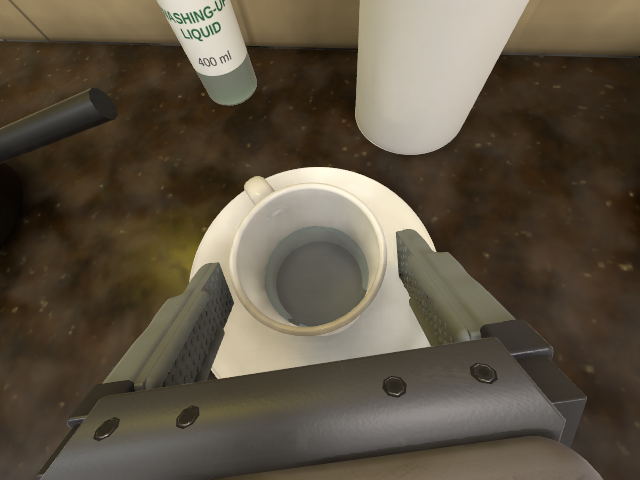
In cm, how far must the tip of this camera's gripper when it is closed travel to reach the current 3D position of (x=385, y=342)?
9.6

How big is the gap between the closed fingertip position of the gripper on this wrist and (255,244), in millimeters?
38

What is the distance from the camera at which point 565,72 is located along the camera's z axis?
291mm

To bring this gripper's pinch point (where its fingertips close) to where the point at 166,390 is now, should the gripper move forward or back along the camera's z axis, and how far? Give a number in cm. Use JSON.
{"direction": "back", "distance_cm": 8.8}

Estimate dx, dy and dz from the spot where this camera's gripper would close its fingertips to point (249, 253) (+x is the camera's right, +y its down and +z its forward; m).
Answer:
(-0.035, -0.008, 0.006)

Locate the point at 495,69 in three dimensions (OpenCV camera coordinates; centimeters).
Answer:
(19.1, -18.5, 30.0)

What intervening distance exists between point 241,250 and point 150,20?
37.2 cm

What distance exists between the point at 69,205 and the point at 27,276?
7.6 cm

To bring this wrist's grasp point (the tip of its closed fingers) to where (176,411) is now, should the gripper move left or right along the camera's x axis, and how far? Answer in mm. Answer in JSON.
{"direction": "left", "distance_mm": 26}

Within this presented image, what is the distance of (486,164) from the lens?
0.261 meters

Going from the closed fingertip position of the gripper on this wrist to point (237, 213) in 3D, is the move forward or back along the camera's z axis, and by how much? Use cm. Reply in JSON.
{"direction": "forward", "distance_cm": 9.4}

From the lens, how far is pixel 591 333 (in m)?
0.204

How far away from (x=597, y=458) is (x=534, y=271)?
4.90 inches

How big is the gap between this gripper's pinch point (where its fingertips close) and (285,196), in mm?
43

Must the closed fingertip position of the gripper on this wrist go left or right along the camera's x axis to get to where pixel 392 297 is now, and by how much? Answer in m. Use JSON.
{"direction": "right", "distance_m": 0.062}

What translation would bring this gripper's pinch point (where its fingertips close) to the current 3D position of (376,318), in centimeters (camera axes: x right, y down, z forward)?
(4.9, 4.5, 6.1)

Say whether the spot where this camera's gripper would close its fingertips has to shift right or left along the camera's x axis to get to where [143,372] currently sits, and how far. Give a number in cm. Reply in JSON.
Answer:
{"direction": "left", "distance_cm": 4.9}

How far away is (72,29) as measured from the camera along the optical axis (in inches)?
14.37

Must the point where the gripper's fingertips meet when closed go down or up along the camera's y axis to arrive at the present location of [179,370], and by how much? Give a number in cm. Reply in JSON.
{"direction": "down", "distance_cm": 3.1}

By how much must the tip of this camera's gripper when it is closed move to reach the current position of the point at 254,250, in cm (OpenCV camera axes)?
(-3.4, -1.0, 1.2)
